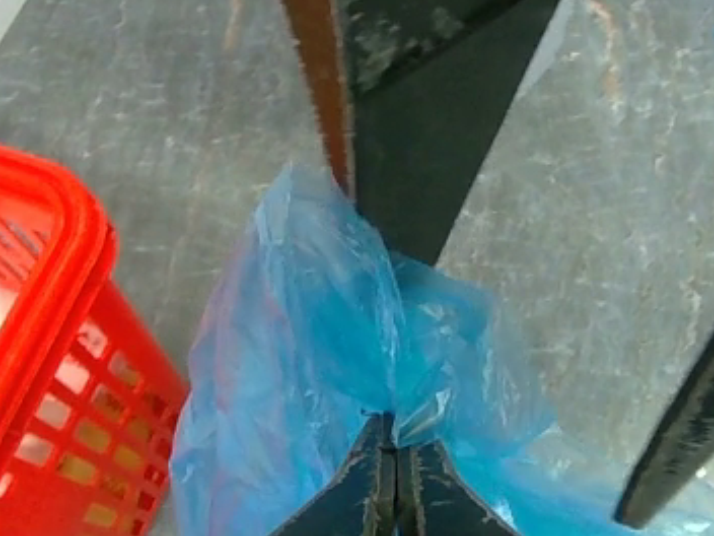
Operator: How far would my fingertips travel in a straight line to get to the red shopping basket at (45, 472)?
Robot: About 21 cm.
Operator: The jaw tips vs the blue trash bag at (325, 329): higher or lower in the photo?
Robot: Lower.
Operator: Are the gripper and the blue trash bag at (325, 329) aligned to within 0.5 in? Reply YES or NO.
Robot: NO
